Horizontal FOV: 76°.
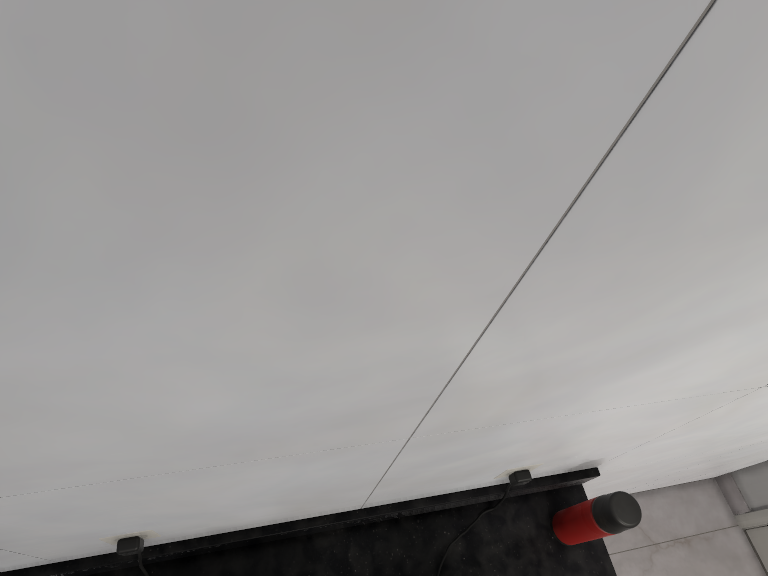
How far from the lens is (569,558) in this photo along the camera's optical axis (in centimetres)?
114.9

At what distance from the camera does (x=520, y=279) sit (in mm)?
335

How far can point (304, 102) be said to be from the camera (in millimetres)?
186

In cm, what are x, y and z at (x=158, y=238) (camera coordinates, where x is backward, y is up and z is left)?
(-23.3, 2.4, 10.8)

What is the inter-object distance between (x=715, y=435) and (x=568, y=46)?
48.53 inches

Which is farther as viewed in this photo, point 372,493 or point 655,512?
point 655,512

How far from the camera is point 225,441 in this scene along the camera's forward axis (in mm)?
505

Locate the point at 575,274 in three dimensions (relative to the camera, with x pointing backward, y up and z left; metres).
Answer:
(-0.341, 0.009, -0.134)

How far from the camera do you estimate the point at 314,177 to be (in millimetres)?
219

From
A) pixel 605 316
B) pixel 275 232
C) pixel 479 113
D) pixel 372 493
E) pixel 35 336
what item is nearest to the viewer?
pixel 479 113

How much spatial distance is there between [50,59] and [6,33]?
0.012 metres

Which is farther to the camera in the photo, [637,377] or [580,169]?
[637,377]

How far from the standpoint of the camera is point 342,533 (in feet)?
3.609

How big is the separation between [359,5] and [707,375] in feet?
2.246

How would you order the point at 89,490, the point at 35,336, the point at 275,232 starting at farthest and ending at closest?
the point at 89,490
the point at 35,336
the point at 275,232

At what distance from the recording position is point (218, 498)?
0.719 metres

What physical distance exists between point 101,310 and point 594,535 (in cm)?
110.4

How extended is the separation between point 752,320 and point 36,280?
60.1 centimetres

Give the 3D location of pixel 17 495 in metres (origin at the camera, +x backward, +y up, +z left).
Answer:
(-0.529, -0.225, 0.397)

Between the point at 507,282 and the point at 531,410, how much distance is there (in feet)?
1.158

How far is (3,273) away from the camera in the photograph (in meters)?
0.234

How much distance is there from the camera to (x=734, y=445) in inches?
52.77

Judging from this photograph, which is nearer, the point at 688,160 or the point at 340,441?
the point at 688,160
